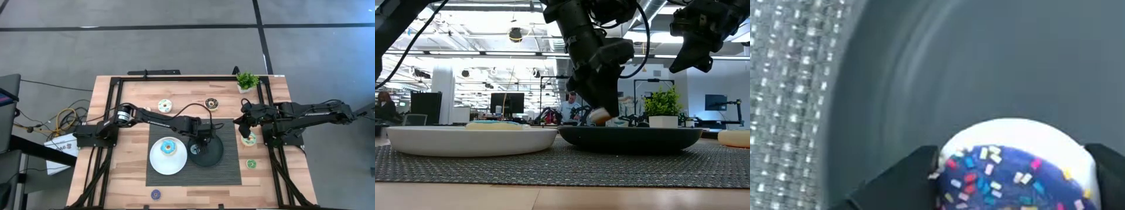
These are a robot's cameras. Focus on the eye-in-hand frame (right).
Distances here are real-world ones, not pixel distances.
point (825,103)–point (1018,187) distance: 6.6 cm.
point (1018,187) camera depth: 8.8 cm.
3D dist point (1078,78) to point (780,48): 10.5 cm.
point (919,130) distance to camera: 14.4 cm.
